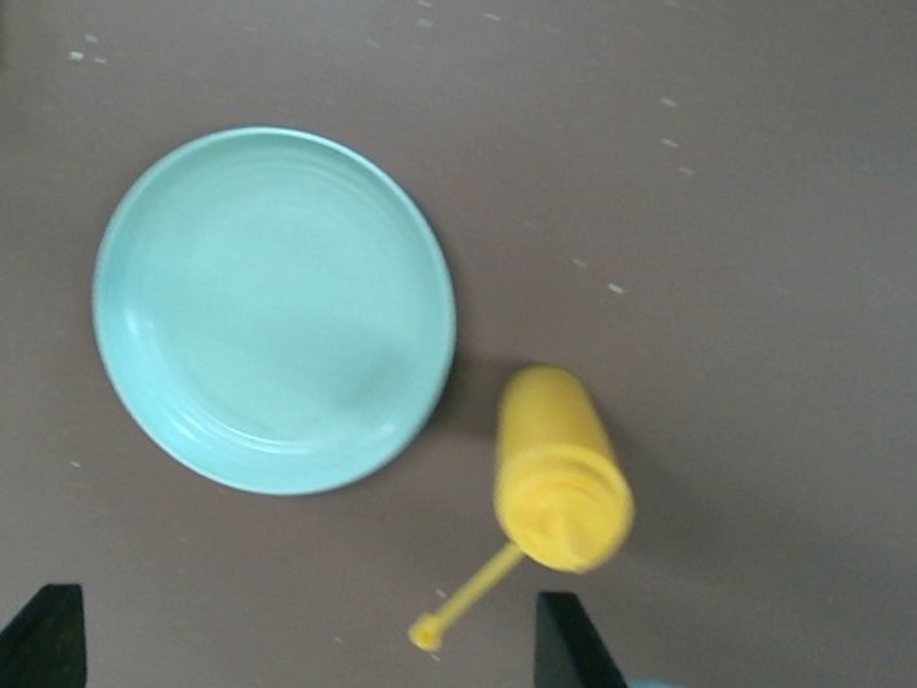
[request] How much is the width of the mint plate at (x=274, y=308)? No need to be exact.
[reply] 0.20 metres.
[request] Tell which is farther away: the bottle at (x=563, y=467) or the mint plate at (x=274, y=308).
[reply] The mint plate.
